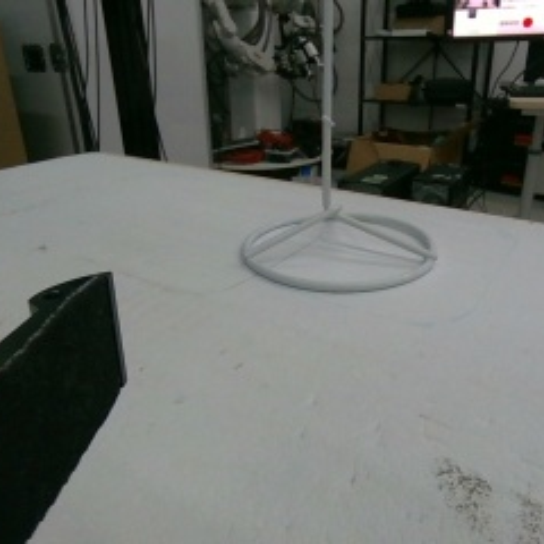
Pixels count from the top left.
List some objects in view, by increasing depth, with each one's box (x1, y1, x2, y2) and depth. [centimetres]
1. white wire stand: [240, 0, 437, 292]; 35.2 cm
2. black storage case: [338, 159, 419, 199]; 174.7 cm
3. black storage case: [413, 163, 469, 206]; 176.0 cm
4. cardboard box: [347, 125, 474, 175]; 252.5 cm
5. black storage case: [422, 77, 474, 107]; 289.1 cm
6. cardboard box: [392, 16, 447, 34]; 304.7 cm
7. white desk: [218, 156, 322, 175]; 314.0 cm
8. cardboard box: [374, 84, 413, 102]; 322.5 cm

